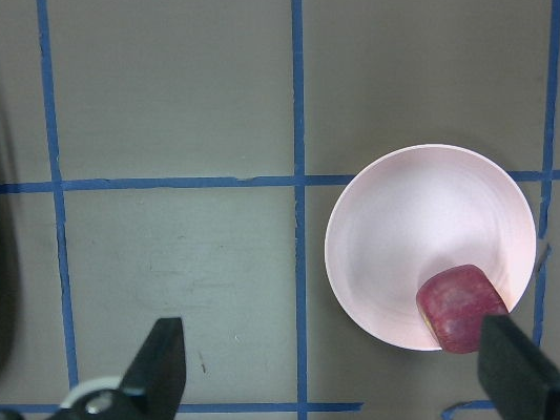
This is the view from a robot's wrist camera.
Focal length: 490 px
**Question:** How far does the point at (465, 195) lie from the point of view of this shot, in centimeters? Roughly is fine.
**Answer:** I'd estimate 47 cm.

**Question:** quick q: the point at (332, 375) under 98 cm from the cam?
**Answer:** Yes

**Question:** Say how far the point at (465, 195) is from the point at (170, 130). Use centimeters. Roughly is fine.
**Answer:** Approximately 29 cm.

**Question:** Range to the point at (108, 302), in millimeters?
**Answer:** I'd estimate 501 mm.

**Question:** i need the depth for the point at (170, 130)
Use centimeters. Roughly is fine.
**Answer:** Roughly 47 cm from the viewpoint.

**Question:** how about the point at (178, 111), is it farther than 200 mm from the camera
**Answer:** Yes

